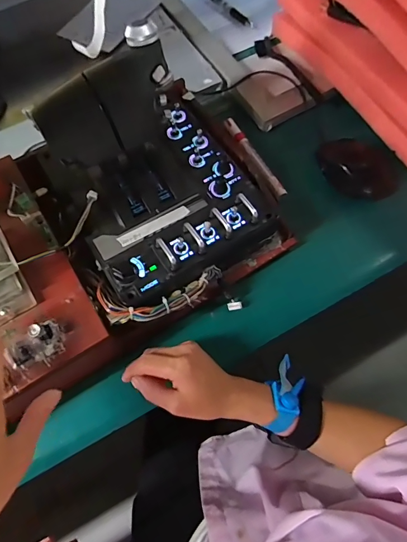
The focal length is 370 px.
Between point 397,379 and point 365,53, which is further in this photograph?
point 397,379

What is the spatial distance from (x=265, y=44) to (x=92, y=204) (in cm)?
38.7

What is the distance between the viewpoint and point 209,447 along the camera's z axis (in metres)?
0.600

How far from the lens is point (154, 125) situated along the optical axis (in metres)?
0.392

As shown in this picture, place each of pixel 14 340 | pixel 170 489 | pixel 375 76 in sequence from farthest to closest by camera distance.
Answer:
pixel 170 489
pixel 375 76
pixel 14 340

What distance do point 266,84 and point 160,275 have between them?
351mm

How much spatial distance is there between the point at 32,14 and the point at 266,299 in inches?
24.70

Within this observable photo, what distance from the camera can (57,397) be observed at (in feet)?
0.940

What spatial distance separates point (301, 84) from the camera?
20.14 inches

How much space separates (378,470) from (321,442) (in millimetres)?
64

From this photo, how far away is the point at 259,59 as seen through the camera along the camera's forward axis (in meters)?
0.561

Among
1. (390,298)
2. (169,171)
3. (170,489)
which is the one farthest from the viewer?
(390,298)

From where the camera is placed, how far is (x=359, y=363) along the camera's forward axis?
153.9 cm

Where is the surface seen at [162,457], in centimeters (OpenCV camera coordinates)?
(-7.1, 32.3, 63.9)

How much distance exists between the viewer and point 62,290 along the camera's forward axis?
348mm

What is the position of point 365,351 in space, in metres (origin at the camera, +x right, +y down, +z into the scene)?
(0.667, 0.332, 1.512)

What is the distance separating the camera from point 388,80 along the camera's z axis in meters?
0.432

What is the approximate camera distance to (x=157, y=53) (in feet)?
1.229

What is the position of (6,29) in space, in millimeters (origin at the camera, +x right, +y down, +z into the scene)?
(-319, -392, 598)

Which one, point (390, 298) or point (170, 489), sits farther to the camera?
point (390, 298)

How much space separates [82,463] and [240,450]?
0.555m

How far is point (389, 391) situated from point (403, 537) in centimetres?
143.9

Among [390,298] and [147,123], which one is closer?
[147,123]
